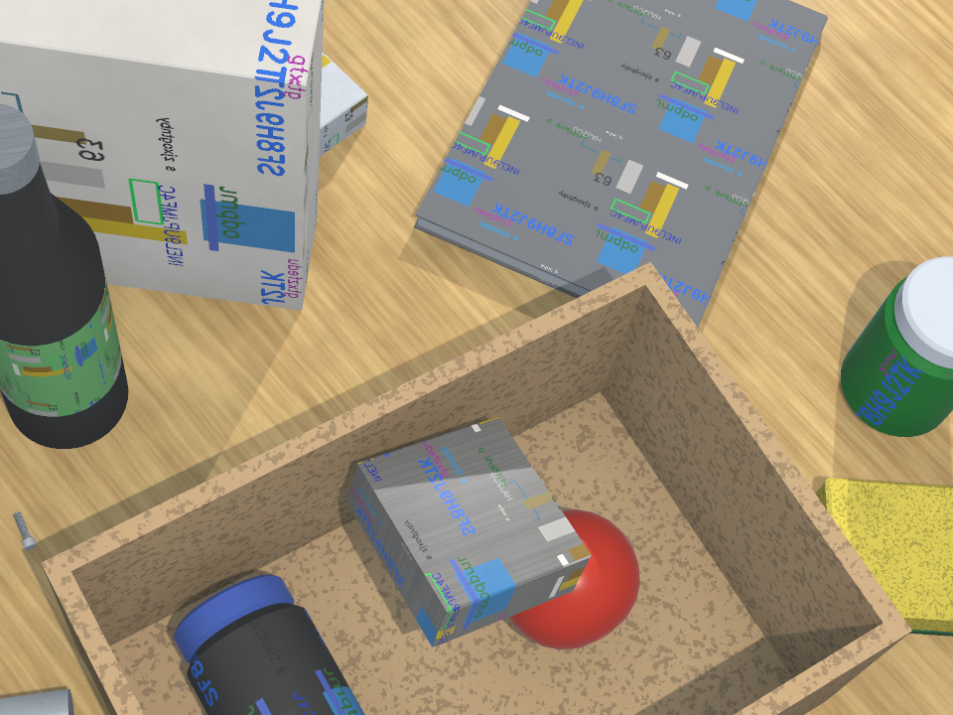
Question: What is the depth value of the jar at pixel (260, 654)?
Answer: 69.1 cm

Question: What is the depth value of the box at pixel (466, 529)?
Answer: 68.4 cm

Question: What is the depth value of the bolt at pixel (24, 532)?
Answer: 76.4 cm

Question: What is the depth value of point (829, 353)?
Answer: 86.0 cm

